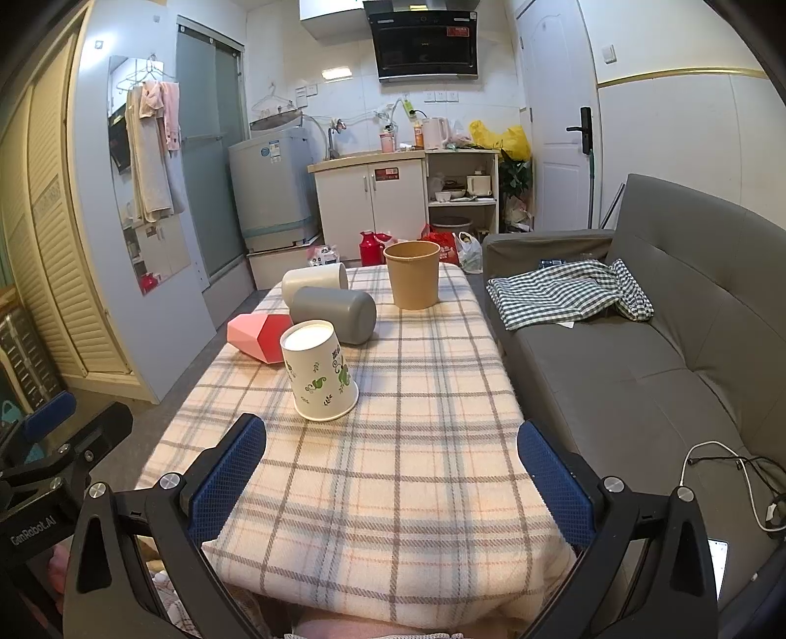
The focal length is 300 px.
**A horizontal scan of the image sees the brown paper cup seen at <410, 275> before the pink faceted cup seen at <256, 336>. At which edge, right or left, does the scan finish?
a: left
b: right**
a

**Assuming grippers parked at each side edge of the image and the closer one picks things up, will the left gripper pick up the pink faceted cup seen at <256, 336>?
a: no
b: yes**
b

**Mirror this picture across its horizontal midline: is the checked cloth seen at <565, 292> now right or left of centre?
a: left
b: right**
b

